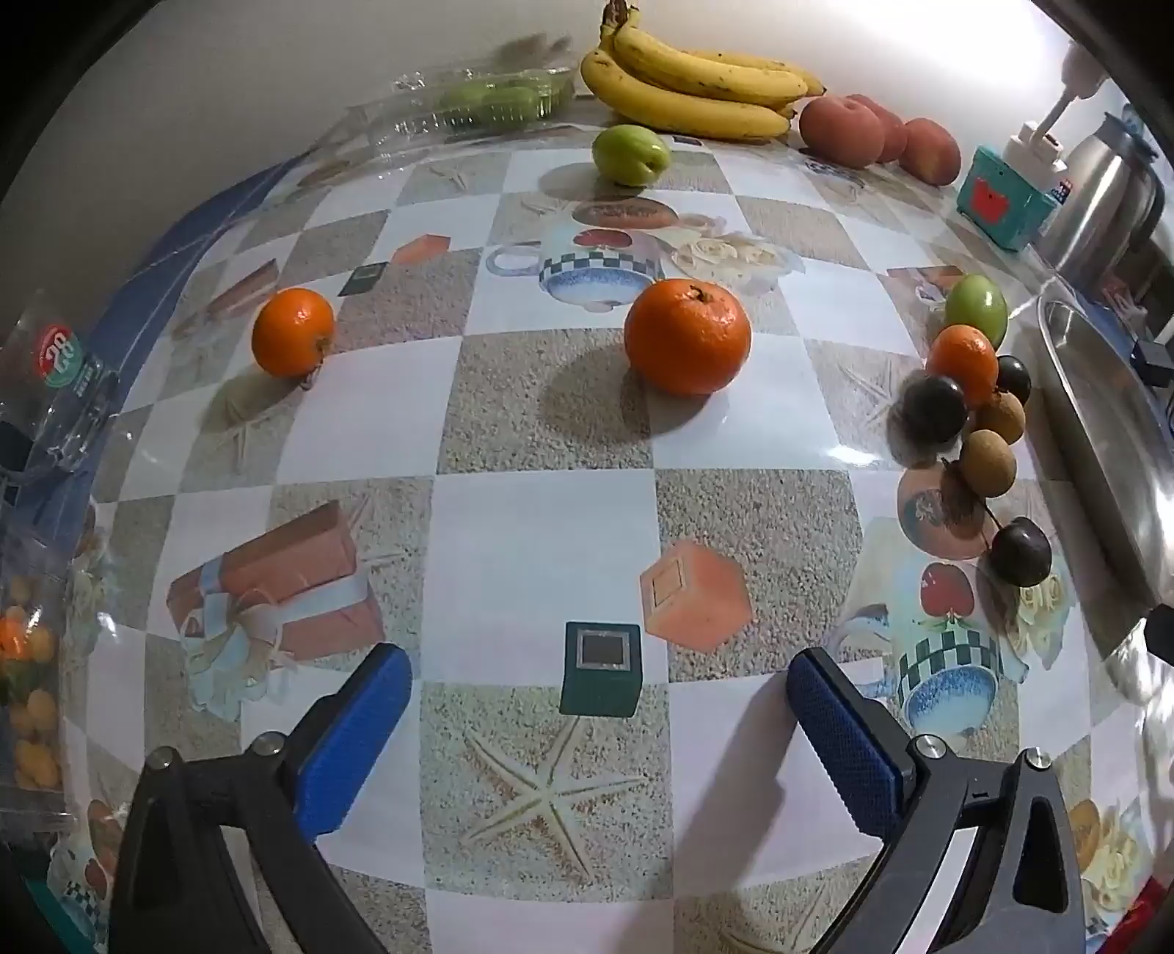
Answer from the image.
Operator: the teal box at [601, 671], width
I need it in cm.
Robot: 2.0 cm
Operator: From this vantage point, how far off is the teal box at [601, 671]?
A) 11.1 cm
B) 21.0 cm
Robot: A) 11.1 cm
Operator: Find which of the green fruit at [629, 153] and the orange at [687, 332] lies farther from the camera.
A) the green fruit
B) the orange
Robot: A) the green fruit
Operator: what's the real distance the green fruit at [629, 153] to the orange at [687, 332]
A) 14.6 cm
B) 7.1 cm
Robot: A) 14.6 cm
